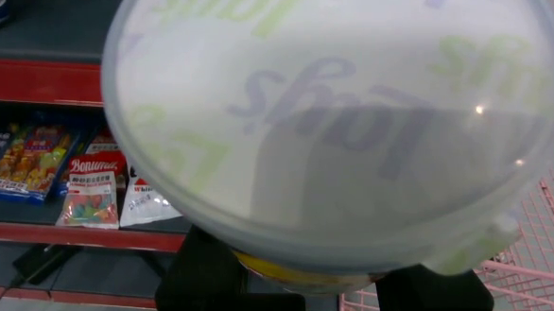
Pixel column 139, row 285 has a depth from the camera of 37 inches.
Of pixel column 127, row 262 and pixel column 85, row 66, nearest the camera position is pixel column 85, row 66.
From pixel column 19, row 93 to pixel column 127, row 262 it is 32 inches.
